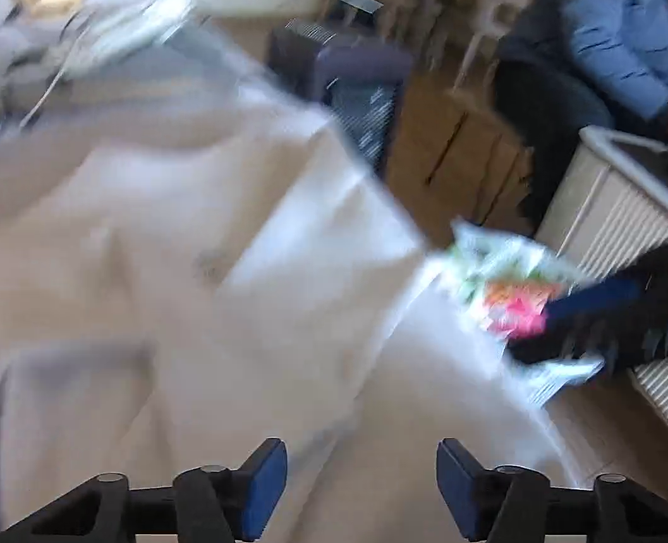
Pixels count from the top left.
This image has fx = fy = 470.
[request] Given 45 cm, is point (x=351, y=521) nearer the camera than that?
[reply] yes
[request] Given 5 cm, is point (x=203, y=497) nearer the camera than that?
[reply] no
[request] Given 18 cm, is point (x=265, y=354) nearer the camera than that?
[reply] no
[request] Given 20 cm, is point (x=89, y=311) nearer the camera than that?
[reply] no
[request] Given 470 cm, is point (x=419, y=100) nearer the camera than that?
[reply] yes
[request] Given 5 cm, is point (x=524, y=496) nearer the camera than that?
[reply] no
